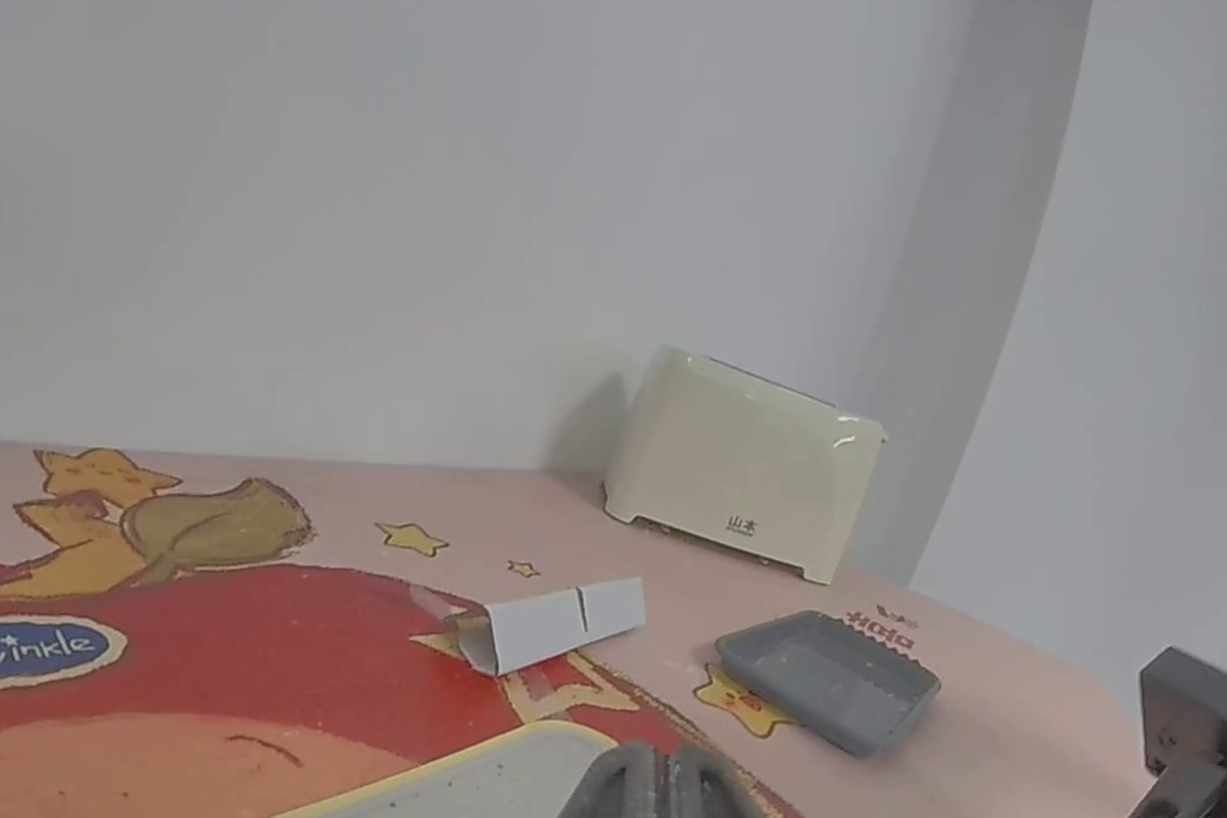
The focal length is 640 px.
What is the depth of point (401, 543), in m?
0.34
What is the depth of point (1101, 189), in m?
1.21
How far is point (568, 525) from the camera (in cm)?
50.5
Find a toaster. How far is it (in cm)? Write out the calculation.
Location: (735, 461)
Opposite edges: (625, 425), (859, 508)
Span in the image = sqrt((859 - 625)**2 + (508 - 425)**2) = 248 px
Physical span ~ 23.5 cm
Distance = focal length * physical span / span in the image = 640 * 23.5 / 248 = 60.6 cm
